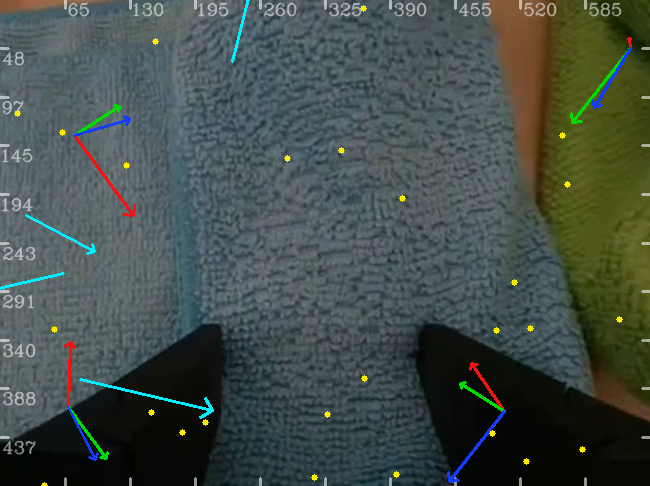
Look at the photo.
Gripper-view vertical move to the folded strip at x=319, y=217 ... up
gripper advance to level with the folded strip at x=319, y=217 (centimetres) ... 1.4
